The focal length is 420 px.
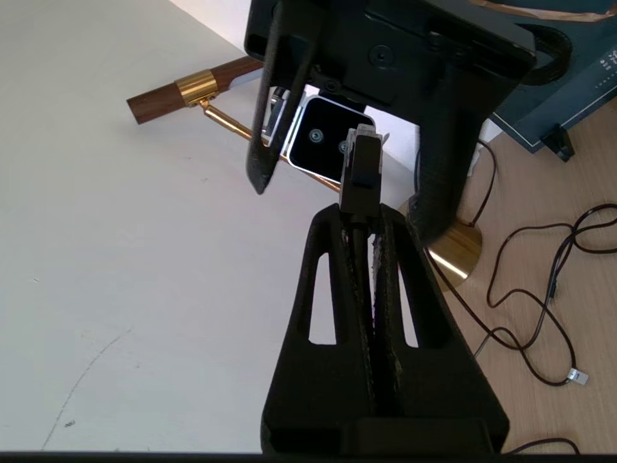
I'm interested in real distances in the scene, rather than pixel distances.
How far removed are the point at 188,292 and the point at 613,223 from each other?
471 mm

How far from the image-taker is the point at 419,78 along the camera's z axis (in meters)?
0.182

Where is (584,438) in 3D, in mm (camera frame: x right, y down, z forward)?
(239, 180, 351)

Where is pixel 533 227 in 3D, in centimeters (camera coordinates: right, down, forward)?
(29.2, -0.5, 53.5)

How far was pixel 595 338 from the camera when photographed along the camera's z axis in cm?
38.7

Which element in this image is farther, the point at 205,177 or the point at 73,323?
the point at 205,177

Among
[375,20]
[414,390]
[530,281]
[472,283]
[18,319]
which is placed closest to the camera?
[414,390]

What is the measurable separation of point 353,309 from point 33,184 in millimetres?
500

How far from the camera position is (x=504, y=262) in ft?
1.809

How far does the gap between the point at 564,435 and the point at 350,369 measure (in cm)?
39.8

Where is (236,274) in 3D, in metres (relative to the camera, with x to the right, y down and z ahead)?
(-0.090, 0.054, 0.532)

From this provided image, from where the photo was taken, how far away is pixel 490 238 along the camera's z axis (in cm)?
60.1

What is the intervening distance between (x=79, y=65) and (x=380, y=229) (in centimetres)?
62.5

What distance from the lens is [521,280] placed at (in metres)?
0.508

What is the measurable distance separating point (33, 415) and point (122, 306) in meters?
0.121

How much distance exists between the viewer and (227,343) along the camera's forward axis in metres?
0.476

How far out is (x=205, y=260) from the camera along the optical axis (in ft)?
1.716

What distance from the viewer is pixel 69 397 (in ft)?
1.251

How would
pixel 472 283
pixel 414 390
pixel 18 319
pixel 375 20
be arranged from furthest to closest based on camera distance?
pixel 472 283 → pixel 18 319 → pixel 375 20 → pixel 414 390

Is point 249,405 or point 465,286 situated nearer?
point 249,405

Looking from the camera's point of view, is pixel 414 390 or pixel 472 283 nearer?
pixel 414 390

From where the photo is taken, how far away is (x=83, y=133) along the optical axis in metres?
0.540
